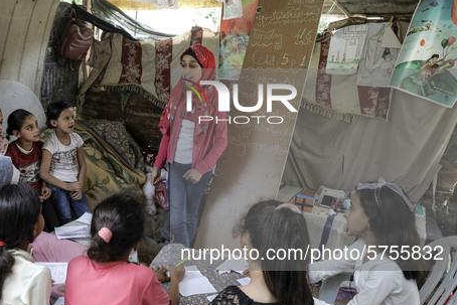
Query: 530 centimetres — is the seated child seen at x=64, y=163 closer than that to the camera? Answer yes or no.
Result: Yes.
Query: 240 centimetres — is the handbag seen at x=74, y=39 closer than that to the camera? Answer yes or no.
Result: No.
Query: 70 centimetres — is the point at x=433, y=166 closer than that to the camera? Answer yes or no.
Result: No.
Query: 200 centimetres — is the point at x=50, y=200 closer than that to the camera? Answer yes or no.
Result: No.
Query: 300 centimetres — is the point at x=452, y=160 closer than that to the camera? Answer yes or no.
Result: Yes.
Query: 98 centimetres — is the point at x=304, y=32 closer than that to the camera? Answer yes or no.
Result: No.
